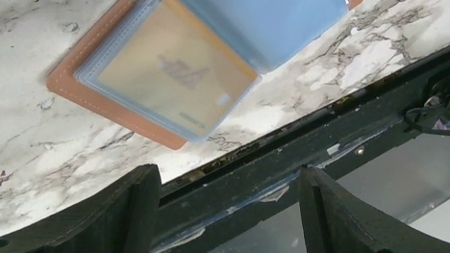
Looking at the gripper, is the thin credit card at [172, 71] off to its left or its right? Left, judging by the image.
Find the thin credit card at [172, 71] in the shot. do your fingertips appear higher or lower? In the shot, the fingertips appear lower than the thin credit card at [172, 71].
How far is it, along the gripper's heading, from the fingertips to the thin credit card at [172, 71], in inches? 2.8 in from the fingertips.
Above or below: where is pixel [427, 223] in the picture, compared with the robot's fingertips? In the picture, pixel [427, 223] is below the robot's fingertips.
